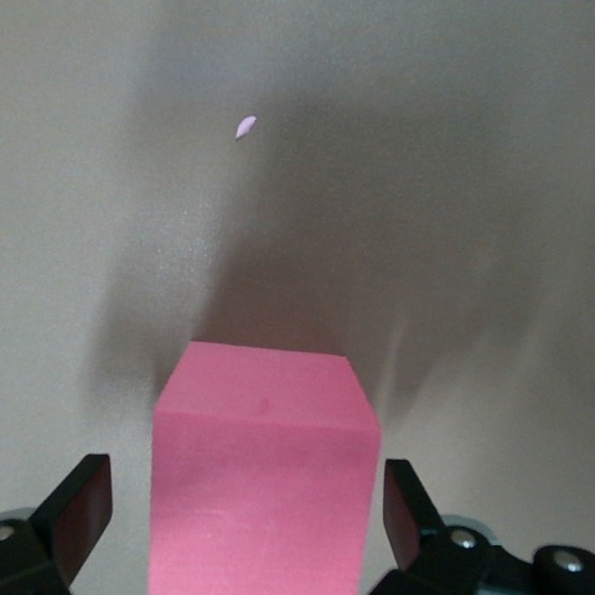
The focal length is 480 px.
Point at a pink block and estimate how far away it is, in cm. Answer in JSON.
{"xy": [267, 434], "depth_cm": 12.4}
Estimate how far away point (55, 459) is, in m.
0.19
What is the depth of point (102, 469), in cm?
14.4
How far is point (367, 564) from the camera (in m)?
0.20
